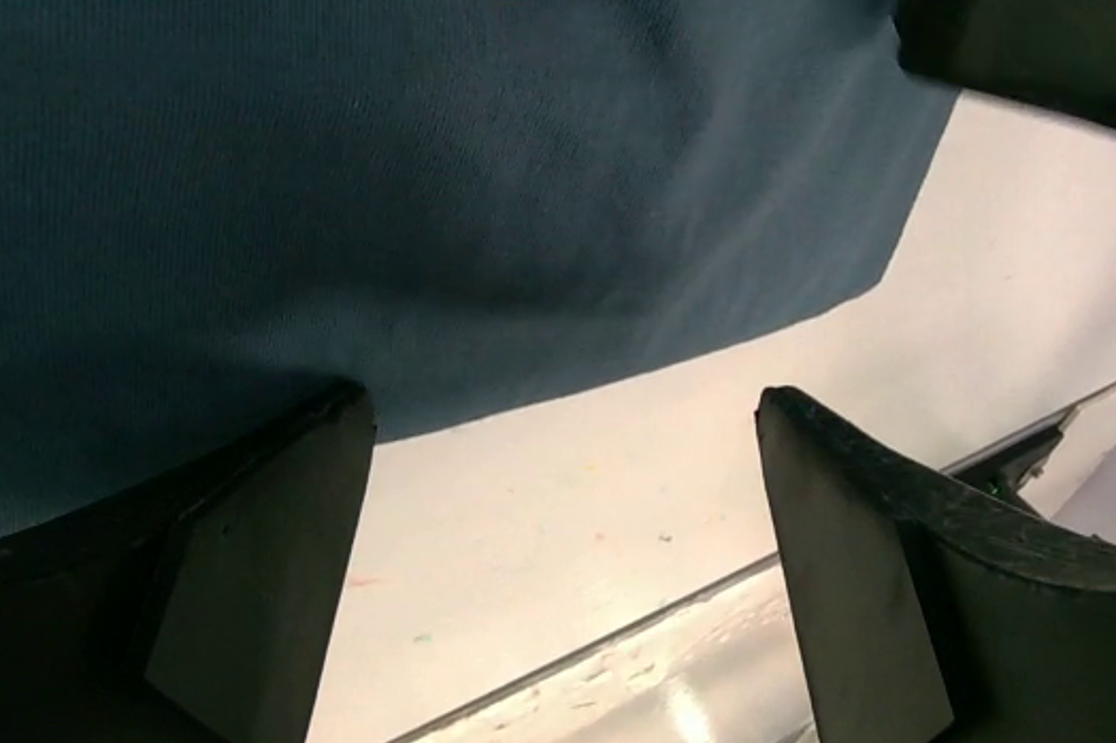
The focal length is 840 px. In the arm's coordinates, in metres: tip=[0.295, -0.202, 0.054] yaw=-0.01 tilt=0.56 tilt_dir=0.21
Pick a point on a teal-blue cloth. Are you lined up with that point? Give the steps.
Teal-blue cloth: at (469, 98)
Going straight down, the gripper lands at: (524, 348)
Offset right in the image ≈ -0.006 m
Offset up in the image ≈ 0.057 m
Image right, in the arm's axes = (cos(yaw), sin(yaw)) = (cos(-0.01), sin(-0.01)) = (1.000, -0.010)
Image up, in the arm's axes = (-sin(yaw), cos(yaw)) = (0.010, 1.000)
Move = offset right × image right + offset up × image up = -0.006 × (1.000, -0.010) + 0.057 × (0.010, 1.000) = (-0.005, 0.057) m
New position = tip + move = (0.295, -0.202) + (-0.005, 0.057) = (0.290, -0.145) m
Distance to move = √((-0.005)² + 0.057²) = 0.057 m
Lined up (within 0.02 m)? 0.057 ≥ 0.02, so no
